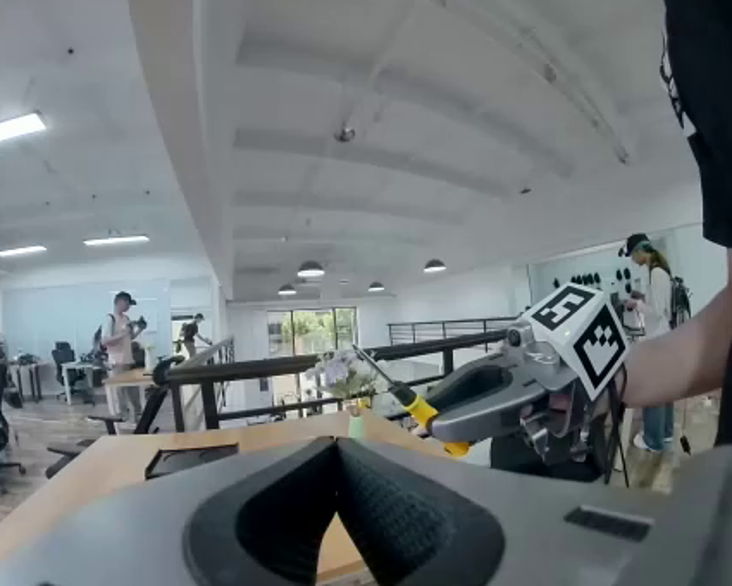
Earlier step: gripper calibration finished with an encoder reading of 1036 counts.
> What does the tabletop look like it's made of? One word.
Wood
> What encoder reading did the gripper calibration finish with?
It finished at 1036 counts.
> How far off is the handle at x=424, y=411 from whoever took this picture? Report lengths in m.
0.22
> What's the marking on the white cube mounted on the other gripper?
It has black-and-white square fiducial marker patterns on its faces.
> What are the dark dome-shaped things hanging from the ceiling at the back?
They're pendant lamps.
